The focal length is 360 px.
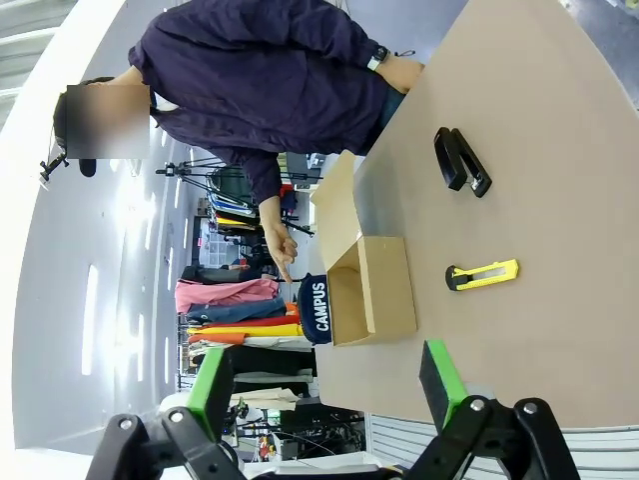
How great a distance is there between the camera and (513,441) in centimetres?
8.5

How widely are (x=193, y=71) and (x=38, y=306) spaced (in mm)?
2486

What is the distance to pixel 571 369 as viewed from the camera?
299 mm

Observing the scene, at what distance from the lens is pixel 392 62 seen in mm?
726

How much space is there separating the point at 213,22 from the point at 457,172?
54.6 centimetres

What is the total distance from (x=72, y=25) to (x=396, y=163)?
324.4 centimetres

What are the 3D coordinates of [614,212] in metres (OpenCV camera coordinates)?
(0.277, -0.032, 0.260)

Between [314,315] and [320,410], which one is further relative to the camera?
[320,410]

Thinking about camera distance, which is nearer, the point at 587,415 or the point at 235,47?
the point at 587,415

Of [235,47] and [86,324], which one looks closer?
[235,47]

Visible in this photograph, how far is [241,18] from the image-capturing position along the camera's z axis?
1.946 ft

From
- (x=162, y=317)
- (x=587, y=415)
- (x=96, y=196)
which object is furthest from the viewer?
(x=162, y=317)

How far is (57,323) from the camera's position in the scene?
2.401 metres

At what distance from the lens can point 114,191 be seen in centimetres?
399.8

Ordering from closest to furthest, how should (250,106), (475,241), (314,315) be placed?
(475,241) → (250,106) → (314,315)

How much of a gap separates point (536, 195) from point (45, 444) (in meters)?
3.106

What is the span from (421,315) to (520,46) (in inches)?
17.70

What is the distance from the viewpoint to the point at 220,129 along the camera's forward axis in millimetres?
803

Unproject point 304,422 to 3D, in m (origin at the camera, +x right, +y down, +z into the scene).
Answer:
(-0.138, 1.458, 2.757)

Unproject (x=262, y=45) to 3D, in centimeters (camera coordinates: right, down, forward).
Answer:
(-12.3, -42.0, 67.3)

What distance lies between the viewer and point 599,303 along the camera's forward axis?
0.275 meters

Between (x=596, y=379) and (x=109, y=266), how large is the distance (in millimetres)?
4554

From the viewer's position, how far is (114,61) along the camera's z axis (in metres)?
2.995
